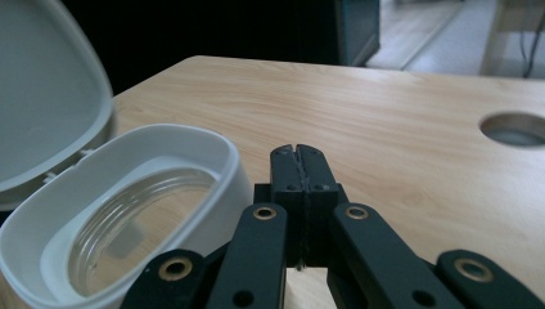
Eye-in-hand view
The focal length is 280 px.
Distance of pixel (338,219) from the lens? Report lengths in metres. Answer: approximately 0.069 m
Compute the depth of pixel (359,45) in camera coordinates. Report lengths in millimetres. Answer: approximately 1587 mm
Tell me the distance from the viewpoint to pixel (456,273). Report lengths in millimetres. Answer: approximately 54 mm
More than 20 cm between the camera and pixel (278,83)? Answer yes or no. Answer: yes
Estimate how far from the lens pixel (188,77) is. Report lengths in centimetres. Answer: approximately 48.1 cm
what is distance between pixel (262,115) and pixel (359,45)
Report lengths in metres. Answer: approximately 1.478 m
